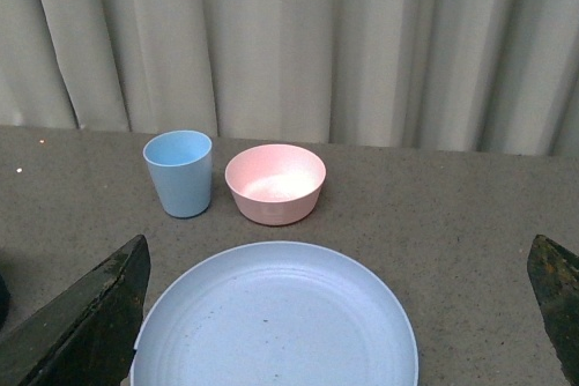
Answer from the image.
[INFO] the cup @ (184, 169) lateral offset: left 5.0 in
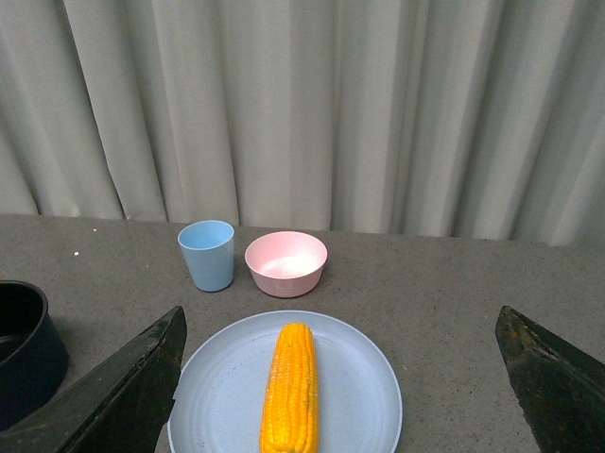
[INFO] the corn @ (290, 411) lateral offset: left 0.8 in
